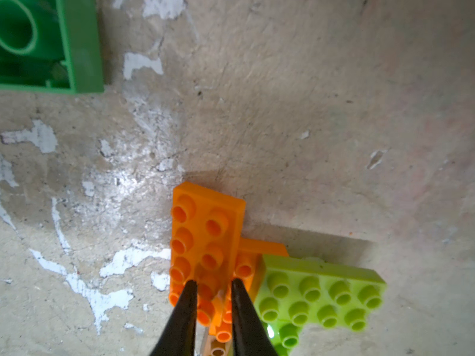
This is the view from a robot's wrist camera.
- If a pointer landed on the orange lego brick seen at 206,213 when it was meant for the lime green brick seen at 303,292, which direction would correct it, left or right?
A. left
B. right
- B
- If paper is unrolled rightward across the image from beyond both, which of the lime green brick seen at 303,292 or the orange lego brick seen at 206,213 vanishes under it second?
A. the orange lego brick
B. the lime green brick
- B
